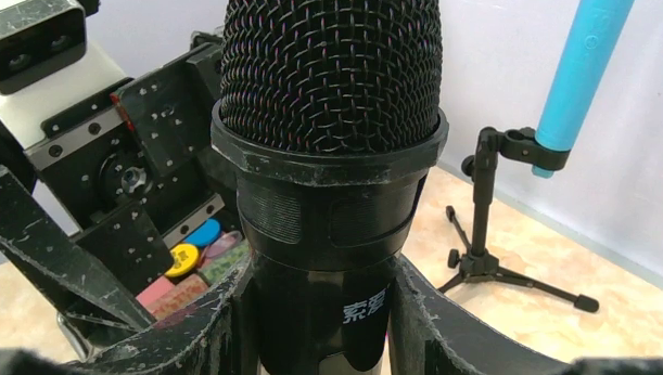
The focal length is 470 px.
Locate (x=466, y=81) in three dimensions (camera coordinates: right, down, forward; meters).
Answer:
(0.185, -0.145, 0.644)

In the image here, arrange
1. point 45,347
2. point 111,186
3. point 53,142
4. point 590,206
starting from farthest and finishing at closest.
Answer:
point 590,206, point 45,347, point 111,186, point 53,142

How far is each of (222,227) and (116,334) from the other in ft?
1.313

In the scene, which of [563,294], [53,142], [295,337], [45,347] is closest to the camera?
[295,337]

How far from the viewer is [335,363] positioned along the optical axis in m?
0.115

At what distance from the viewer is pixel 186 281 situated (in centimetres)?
51.8

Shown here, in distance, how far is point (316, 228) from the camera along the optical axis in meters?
0.093

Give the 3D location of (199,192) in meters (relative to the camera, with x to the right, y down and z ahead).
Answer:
(-0.080, 0.003, 0.286)

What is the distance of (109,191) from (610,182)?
52.2 centimetres

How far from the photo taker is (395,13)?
0.080 meters

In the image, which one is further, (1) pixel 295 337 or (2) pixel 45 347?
(2) pixel 45 347

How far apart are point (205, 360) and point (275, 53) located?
0.170 ft

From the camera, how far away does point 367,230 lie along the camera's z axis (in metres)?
0.096

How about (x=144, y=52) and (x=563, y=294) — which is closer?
(x=563, y=294)

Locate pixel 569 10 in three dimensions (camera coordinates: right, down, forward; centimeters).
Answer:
(24.6, -18.3, 48.2)

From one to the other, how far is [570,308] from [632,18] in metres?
0.292

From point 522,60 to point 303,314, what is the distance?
53.5cm

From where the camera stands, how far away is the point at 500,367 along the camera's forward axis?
0.065 meters

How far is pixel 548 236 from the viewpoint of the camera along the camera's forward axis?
56.7 centimetres

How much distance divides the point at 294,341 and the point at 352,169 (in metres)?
0.050

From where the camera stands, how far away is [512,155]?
0.406m

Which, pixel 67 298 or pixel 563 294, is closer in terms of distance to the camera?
pixel 67 298

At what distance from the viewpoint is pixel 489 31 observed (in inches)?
22.63
